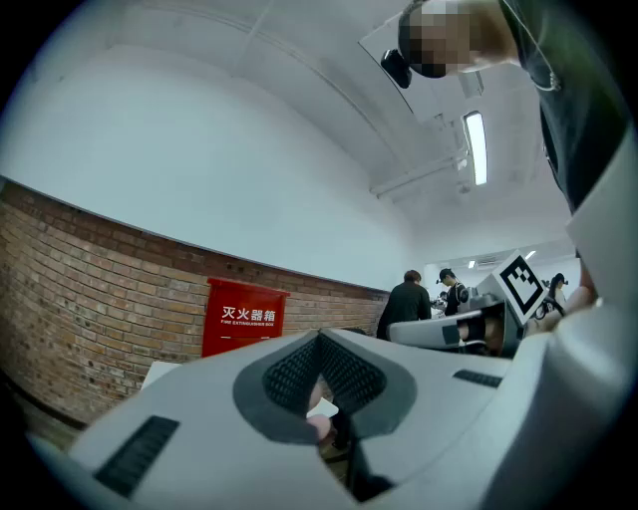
How far from the camera would you say the spot at <425, 170> is? Answer in a sentence.
The camera is 142.8cm from the spot at <425, 170>.
Taking depth into account, what's the distance between the spot at <271, 136> and the spot at <459, 273>? Tell me briefly.
Best guess: 420.8cm.
Would you say the spot at <290, 339> or the red box is farther from the camera? Answer in a sentence. If it isn't there, say 'absent'.
The red box is farther.
